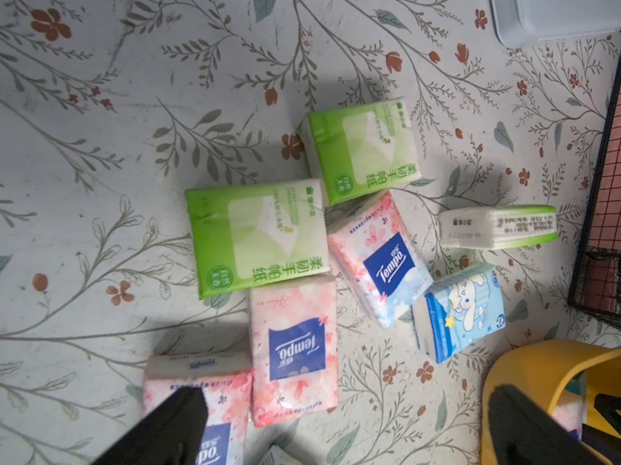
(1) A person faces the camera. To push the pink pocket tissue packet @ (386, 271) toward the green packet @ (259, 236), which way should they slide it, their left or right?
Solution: right
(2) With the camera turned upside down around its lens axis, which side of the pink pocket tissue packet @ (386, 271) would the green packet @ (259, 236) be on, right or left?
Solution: right
